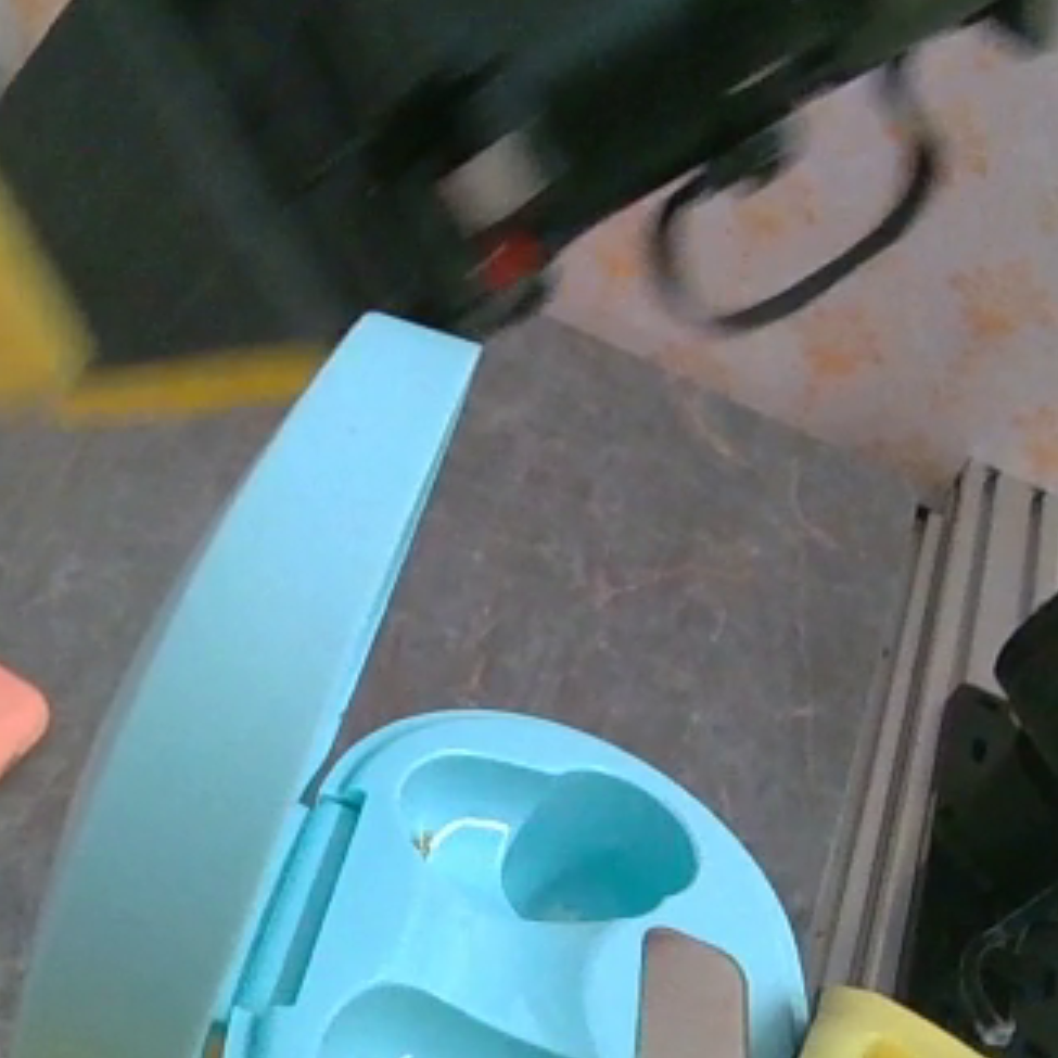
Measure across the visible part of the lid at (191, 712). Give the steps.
True size ≈ 1.0 cm
Edge pixels: (122, 685), (319, 763)
Apparent size = sqrt((319 - 122)^2 + (763 - 685)^2) = 212 px
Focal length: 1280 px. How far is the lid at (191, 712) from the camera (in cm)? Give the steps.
Depth = focal length * true size / apparent size = 1280 * 1.0 / 212 = 6.0 cm
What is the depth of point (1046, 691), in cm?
46.3
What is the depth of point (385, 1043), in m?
0.082
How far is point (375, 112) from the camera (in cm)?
17.6
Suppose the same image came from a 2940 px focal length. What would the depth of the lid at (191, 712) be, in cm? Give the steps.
Depth = focal length * true size / apparent size = 2940 * 1.0 / 212 = 13.9 cm
